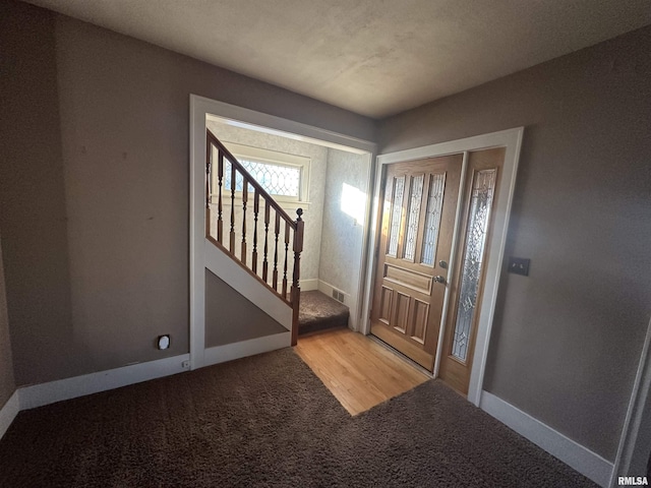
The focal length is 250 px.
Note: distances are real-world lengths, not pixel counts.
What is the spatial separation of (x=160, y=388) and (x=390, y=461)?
1.69 meters

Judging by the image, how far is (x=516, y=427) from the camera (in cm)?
172

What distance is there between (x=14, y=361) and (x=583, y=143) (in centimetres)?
371

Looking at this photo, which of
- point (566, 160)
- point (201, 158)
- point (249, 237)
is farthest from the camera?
point (249, 237)

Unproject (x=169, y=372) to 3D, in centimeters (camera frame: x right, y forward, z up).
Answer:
(-127, 203, -105)

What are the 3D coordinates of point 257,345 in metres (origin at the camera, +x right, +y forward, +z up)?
(-0.66, 2.41, -0.98)

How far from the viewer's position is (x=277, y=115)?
2189mm

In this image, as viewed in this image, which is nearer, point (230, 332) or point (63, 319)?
point (63, 319)

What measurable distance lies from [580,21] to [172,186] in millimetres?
2602

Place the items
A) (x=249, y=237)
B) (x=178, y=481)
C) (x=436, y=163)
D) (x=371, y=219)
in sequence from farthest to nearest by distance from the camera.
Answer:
(x=249, y=237)
(x=371, y=219)
(x=436, y=163)
(x=178, y=481)

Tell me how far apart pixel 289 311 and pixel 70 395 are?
167 cm

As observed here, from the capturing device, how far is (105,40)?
1593 millimetres

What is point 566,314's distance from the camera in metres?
1.52

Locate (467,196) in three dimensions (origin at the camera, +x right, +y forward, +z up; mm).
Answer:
(1172, 2057, 391)

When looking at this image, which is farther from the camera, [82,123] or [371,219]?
[371,219]

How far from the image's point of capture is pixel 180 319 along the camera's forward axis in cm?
203

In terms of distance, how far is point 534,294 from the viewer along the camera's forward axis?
1.65 m

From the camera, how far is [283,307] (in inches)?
99.9

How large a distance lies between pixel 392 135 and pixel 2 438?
3602mm

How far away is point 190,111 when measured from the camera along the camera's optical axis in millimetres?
1854

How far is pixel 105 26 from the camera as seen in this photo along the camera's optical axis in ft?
5.17

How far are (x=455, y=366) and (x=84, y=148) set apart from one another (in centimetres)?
317

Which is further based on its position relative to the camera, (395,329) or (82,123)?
(395,329)
